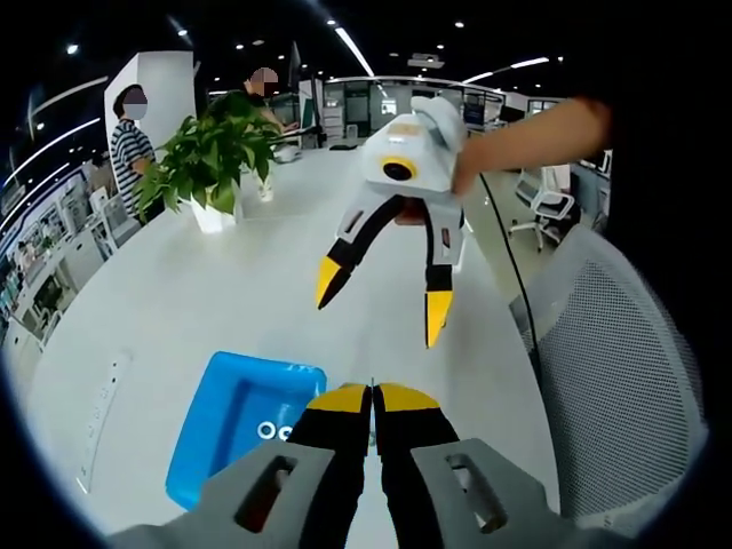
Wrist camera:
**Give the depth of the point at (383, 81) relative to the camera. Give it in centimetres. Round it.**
407 cm.

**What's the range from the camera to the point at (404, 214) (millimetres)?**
232 mm.

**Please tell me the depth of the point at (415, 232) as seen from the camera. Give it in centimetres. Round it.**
48 cm.

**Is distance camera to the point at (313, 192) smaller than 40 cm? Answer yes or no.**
No.

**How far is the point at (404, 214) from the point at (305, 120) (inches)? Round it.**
67 in.

